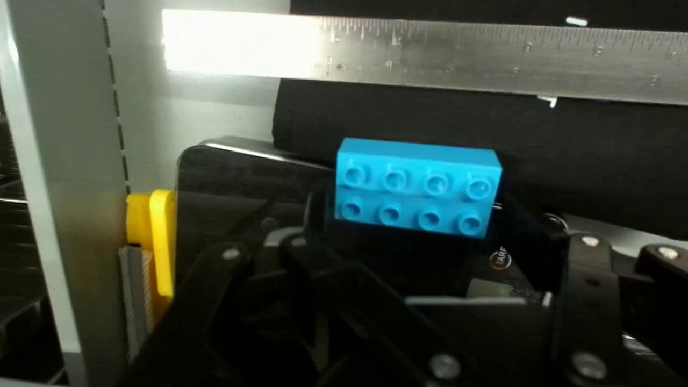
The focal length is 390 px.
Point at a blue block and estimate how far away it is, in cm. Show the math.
Position in the image: (411, 186)
Opposite edges: (335, 178), (495, 194)
Span in pixels = √((495 − 335)² + (194 − 178)²) = 161 px
Real span ≈ 6.3 cm
Depth = focal length × real span / span in pixels = 390 × 6.3 / 161 = 15.3 cm
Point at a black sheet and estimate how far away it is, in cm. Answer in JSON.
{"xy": [591, 152], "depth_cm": 17.3}
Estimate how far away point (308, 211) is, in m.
0.142
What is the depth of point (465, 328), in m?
0.087
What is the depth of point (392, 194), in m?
0.158
